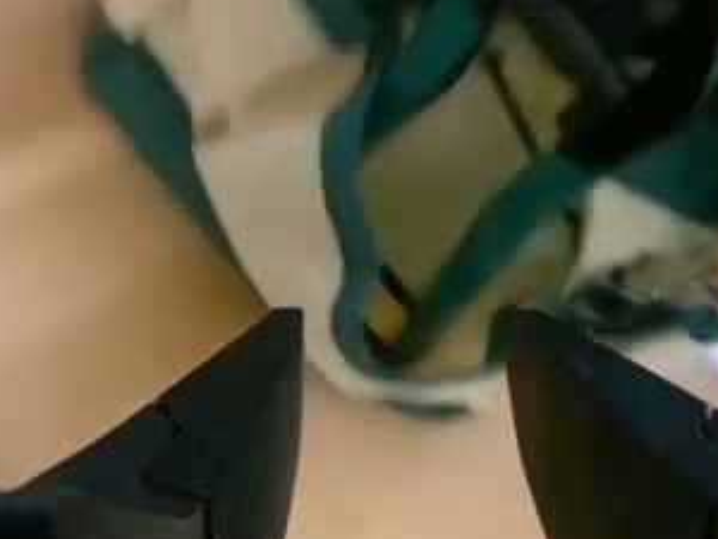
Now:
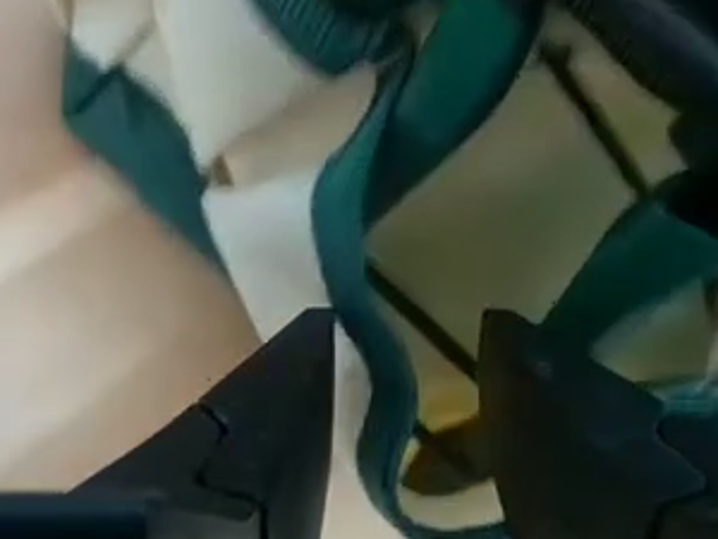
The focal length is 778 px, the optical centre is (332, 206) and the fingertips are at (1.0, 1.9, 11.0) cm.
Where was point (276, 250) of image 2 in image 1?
[270, 175]
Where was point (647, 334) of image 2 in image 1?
[524, 255]
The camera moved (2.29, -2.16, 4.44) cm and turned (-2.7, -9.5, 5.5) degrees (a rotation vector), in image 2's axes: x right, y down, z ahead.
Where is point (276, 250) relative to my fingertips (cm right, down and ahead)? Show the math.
Match in image 1: (270, 175)
Lens distortion: small
Without the rotation = (270, 175) rotated by (2.7, 9.5, -5.5) degrees = (395, 138)
Shift in x = 395 - 276 = 119 px
Pixels from centre = 395 - 332 = 63 px
Depth = (focal length * move right - pixels from centre * move ahead) / shift = (778 * 2.29 - 63 * 4.44) / 119 = (1781.62 - 279.72) / 119 = 1501.9 / 119 = 12.6 cm
Right of the camera = (x - centre x) * depth / focal length = (276 - 332) * 12.6 / 778 = -0.9 cm
Down from the camera = (y - centre y) * depth / focal length = (250 - 206) * 12.6 / 778 = 0.7 cm
From the fingertips = (right, down, depth) - fingertips = (-0.9, 0.7, 12.6) - (1.0, 1.9, 11.0) = (-1.9, -1.2, 1.6) cm
Between the fingers? no
